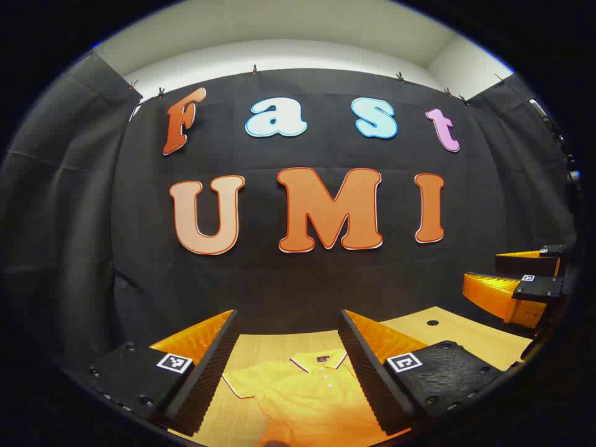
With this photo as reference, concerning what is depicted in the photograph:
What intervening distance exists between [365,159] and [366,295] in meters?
0.590

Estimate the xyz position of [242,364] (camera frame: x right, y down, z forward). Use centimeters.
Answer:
(-16.8, 50.8, 45.9)

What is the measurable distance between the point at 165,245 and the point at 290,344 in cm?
63.6

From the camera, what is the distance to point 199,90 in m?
0.678

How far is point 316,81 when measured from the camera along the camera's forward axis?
71.2 centimetres

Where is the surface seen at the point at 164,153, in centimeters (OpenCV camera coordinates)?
(-55.7, -34.3, 65.4)

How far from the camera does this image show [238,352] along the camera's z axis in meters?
0.538

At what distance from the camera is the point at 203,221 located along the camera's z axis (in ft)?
2.144

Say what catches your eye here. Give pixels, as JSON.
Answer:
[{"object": "yellow shirt", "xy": [313, 391]}, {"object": "wooden bench", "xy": [449, 333]}]

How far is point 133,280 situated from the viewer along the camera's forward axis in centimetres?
59.8

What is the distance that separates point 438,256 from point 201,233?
38.56 inches

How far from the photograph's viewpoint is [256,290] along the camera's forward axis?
0.666m

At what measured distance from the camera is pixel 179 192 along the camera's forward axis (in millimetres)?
651

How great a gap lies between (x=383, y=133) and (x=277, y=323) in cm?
97.3

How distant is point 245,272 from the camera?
66.3 cm
